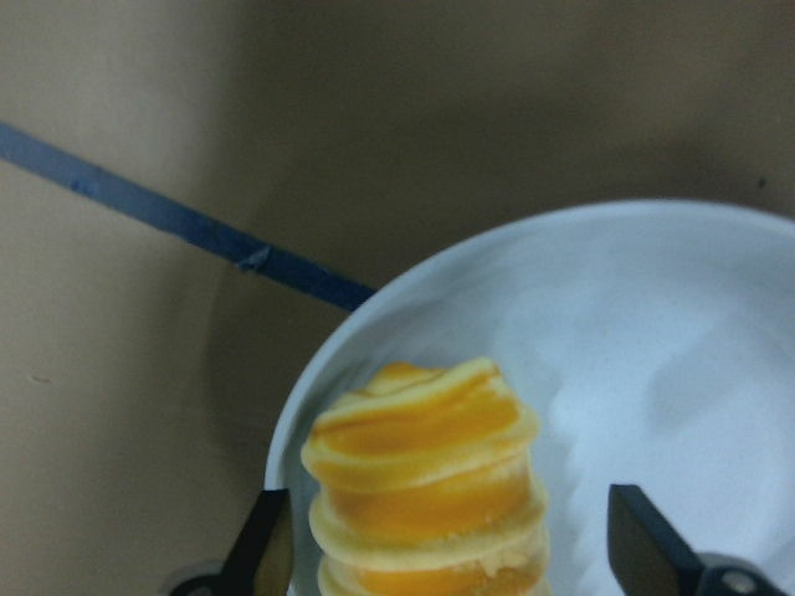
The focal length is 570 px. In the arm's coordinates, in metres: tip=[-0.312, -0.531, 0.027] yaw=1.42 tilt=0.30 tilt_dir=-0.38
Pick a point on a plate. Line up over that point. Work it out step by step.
Plate: at (636, 319)
Where the gripper would land: (445, 506)
Gap right in the image ≈ 0.055 m
Gap up in the image ≈ 0.046 m
Image right, in the arm's axes = (cos(yaw), sin(yaw)) = (cos(1.42), sin(1.42)) = (0.150, 0.989)
Image up, in the arm's axes = (-sin(yaw), cos(yaw)) = (-0.989, 0.150)
Move = gap right * image right + gap up * image up = 0.055 * (0.150, 0.989) + 0.046 * (-0.989, 0.150) = (-0.037, 0.061) m
Target = tip + move = (-0.312, -0.531) + (-0.037, 0.061) = (-0.349, -0.470) m
Length of the move = sqrt((-0.037)^2 + 0.061^2) = 0.071 m
Lined up to begin with (within 0.02 m)? 0.071 >= 0.02, so no
